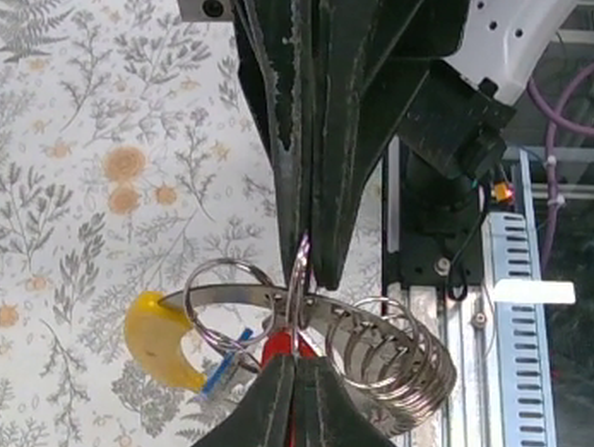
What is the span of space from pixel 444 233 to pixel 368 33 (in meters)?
0.459

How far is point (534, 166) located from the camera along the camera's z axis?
2.026ft

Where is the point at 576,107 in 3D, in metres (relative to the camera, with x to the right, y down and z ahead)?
(0.273, -0.113, 0.656)

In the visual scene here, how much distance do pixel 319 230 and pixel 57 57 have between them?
2.135 feet

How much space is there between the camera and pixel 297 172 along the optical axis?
13.2cm

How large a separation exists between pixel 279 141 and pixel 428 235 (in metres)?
0.457

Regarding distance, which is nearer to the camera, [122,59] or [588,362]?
[588,362]

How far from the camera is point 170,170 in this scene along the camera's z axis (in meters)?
0.631

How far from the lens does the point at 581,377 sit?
1.691 ft

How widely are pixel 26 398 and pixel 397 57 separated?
0.462 metres

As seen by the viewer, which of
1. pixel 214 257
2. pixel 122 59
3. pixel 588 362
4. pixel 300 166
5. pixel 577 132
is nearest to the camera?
pixel 300 166

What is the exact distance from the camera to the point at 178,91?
0.679 metres

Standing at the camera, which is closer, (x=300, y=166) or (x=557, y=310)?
(x=300, y=166)

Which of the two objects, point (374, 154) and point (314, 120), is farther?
point (374, 154)

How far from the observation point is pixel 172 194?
0.617 meters

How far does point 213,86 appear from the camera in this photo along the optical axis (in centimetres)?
68.0

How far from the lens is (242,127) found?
2.143 feet

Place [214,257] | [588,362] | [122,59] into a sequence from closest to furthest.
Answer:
[588,362]
[214,257]
[122,59]

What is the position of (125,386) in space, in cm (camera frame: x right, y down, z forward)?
(-13.8, 13.1, 52.8)

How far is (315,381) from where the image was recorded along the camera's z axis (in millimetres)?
120

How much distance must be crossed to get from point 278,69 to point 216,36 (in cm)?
61.0

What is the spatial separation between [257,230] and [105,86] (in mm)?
232

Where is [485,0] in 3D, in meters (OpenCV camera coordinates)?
(0.129, -0.151, 0.466)
